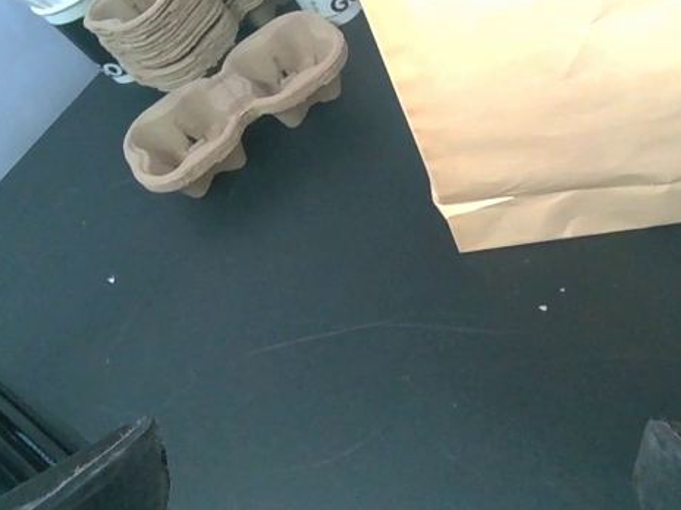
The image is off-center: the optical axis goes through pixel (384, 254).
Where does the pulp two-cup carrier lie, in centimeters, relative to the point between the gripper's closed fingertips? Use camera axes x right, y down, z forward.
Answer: -12.9, -16.0, 39.5
